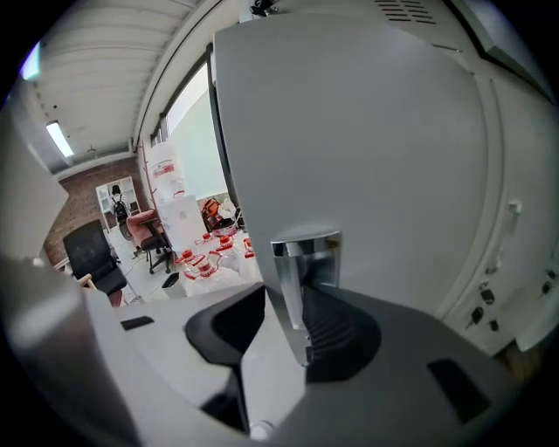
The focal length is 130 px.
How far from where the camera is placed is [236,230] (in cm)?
130.2

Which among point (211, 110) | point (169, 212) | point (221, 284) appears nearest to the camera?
point (221, 284)

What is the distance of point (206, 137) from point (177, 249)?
1338 millimetres

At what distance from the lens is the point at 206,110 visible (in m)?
1.214

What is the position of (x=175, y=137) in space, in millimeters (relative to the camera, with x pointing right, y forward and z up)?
(-1875, 1741, 1464)

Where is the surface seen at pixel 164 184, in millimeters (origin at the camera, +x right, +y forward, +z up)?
(-981, 873, 296)

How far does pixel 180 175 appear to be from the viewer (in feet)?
3.132

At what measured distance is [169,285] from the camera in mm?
931

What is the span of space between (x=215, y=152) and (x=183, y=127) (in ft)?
3.435

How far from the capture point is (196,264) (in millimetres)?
700

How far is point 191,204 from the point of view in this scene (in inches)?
40.18

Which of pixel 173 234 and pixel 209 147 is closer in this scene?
pixel 173 234

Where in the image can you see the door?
(350,131)

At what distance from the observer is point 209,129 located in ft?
4.230

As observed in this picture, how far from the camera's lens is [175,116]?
161.1 cm

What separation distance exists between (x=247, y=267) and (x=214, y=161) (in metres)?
1.367

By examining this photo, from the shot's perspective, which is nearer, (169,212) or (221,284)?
(221,284)

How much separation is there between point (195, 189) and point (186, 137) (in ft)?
2.733
